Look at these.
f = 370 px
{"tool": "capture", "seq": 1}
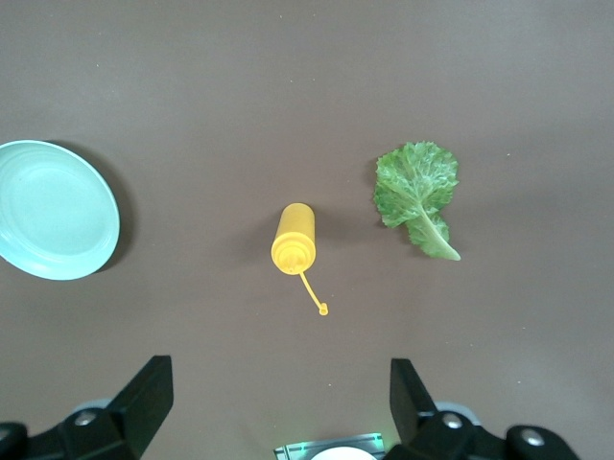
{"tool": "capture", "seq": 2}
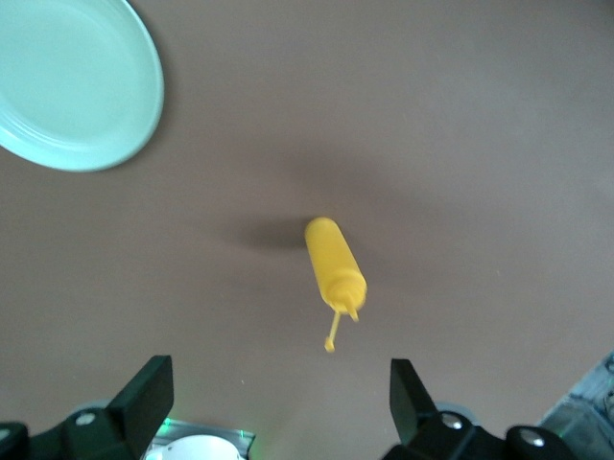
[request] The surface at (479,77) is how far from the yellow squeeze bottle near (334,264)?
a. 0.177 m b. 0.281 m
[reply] b.
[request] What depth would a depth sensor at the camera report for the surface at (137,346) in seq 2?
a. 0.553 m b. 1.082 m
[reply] a.
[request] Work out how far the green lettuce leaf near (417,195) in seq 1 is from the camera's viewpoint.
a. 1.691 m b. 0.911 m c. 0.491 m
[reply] c.
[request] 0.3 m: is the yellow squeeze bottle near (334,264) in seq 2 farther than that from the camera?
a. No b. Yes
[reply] b.
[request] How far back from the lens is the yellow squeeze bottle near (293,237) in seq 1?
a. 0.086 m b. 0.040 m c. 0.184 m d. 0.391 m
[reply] d.
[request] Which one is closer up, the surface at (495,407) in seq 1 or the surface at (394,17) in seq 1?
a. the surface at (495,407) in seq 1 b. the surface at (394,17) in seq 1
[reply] b.
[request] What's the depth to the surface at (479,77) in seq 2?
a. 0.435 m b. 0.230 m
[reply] a.
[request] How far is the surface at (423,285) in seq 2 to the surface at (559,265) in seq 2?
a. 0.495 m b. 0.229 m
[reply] b.
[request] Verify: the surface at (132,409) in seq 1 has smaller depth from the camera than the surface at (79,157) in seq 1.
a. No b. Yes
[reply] b.
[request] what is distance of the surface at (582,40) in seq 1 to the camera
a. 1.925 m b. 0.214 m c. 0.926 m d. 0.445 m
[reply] d.
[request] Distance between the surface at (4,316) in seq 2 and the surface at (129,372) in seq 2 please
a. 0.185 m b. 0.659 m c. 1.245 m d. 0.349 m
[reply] a.
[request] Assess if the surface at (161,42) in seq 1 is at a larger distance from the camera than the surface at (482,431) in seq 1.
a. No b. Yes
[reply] b.
